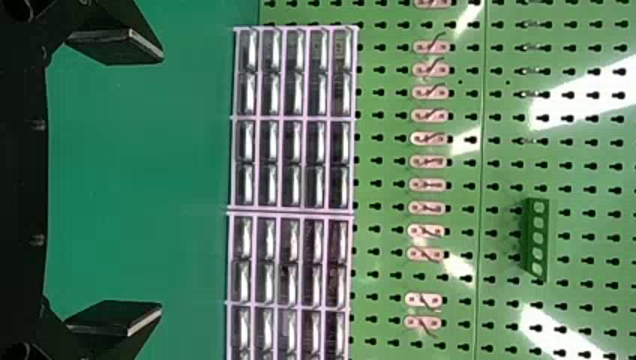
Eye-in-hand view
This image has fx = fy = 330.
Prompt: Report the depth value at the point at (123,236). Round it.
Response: about 12 in

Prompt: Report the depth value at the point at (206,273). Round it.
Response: about 20 in

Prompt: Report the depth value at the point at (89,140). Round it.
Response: about 10 in

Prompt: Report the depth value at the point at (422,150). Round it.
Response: about 28 in

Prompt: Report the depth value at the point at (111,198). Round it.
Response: about 11 in

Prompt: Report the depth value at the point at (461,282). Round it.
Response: about 28 in

